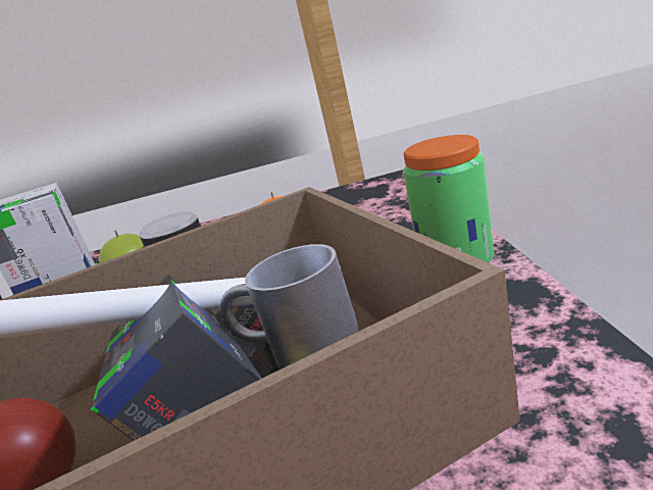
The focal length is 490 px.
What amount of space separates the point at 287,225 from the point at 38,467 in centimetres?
31.3

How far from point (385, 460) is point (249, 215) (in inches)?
11.96

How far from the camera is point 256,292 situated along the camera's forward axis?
0.36 metres

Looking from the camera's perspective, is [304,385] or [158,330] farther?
[158,330]

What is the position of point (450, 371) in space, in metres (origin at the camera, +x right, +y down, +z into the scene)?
(0.075, 0.076, 0.298)

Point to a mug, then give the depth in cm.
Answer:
[297, 305], 35.3 cm

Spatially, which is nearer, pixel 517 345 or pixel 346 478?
pixel 346 478

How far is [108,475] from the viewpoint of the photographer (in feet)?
0.73

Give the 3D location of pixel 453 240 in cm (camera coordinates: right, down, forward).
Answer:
(13.3, -0.5, 51.6)

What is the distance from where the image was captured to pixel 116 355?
1.078 feet

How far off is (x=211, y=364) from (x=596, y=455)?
24.1 centimetres

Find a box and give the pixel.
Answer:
(168, 365)

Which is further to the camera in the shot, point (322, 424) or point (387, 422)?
point (387, 422)

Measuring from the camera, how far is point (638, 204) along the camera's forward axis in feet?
7.43

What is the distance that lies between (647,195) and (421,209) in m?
2.31

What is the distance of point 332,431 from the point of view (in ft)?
0.89

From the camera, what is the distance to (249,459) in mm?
253

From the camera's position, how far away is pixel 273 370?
0.44 meters

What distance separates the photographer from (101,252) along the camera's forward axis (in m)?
0.72

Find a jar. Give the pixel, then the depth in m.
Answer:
(450, 193), 0.495 m
